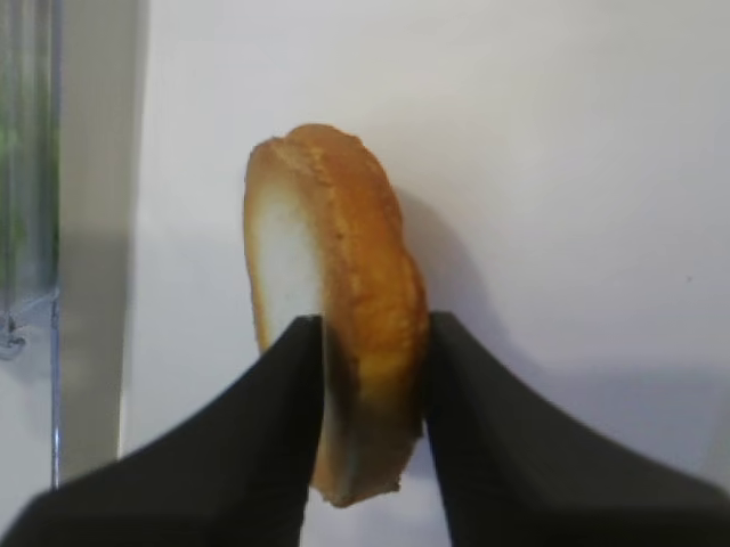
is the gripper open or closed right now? closed around something
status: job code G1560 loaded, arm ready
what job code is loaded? G1560
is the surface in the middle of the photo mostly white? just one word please yes
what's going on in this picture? two dark gripper fingers are around a piece of golden-brown bread over a white surface, with something clear and shiny at the left edge.
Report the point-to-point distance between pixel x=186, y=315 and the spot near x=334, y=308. 11.2 cm
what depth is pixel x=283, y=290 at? 14.5 cm
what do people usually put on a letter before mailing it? a postage stamp
